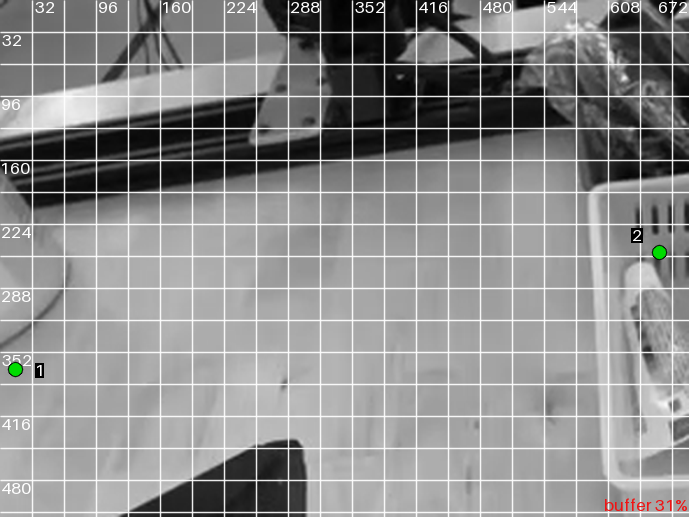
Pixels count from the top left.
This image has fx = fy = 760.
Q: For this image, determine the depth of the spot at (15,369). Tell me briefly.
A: The scene depth at the spot at (15,369) is 44.3 cm.
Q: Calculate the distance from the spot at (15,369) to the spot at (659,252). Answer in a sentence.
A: Between the spot at (15,369) and the spot at (659,252), the distance is 34.4 cm.
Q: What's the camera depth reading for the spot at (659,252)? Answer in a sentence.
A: The spot at (659,252) lies at roughly 32.0 cm from the camera.
